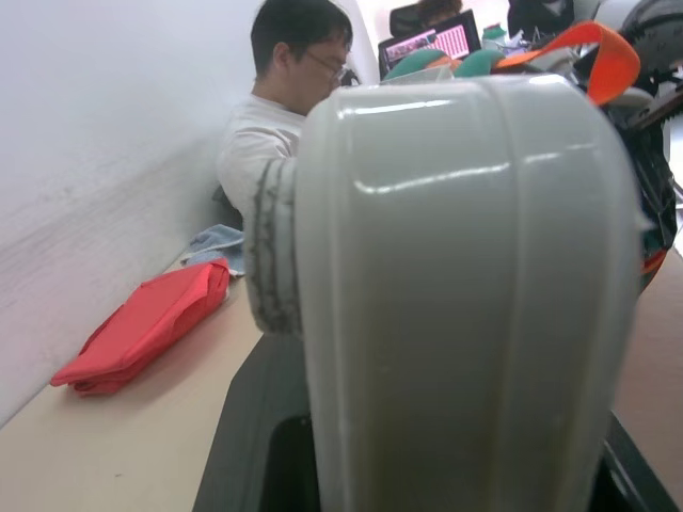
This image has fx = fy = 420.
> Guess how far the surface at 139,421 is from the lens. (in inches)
17
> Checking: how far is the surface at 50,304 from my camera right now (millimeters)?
612
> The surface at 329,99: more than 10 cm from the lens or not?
No
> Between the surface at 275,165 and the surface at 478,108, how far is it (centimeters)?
3
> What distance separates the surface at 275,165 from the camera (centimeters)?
6
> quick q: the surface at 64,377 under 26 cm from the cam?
No
